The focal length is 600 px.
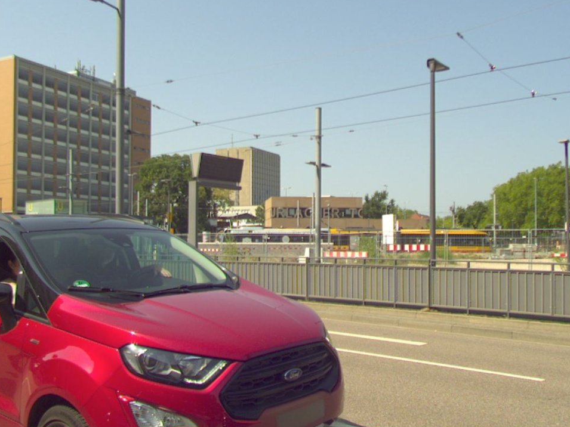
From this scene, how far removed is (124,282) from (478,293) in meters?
7.60

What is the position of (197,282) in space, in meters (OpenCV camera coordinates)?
(-0.64, 0.49, 4.31)

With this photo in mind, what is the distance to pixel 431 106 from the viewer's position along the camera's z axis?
448 inches

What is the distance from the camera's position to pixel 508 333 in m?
9.66

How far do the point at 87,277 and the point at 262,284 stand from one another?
148cm

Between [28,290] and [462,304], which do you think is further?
[462,304]

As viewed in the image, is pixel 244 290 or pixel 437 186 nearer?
pixel 244 290

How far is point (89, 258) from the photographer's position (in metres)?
4.46

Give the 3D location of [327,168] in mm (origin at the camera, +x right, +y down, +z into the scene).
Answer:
(1854, -1932, 26479)

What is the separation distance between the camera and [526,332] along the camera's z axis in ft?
31.5

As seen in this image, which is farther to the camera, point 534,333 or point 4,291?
point 534,333

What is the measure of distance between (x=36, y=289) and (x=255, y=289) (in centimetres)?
160

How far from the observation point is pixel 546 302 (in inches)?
390

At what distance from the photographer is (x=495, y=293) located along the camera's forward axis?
10413 millimetres

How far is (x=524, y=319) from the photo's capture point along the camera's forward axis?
33.2 feet

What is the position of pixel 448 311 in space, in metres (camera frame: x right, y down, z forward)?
(3.03, 1.78, 11.19)

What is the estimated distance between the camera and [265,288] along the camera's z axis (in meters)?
3.92

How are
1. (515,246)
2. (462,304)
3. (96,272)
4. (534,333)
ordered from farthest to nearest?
(515,246)
(462,304)
(534,333)
(96,272)

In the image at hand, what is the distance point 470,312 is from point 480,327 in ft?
1.97

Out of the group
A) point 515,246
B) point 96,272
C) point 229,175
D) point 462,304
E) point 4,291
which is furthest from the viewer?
point 515,246

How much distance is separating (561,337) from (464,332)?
1487mm

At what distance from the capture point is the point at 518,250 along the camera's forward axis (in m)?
61.8

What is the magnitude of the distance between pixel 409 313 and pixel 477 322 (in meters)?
1.29
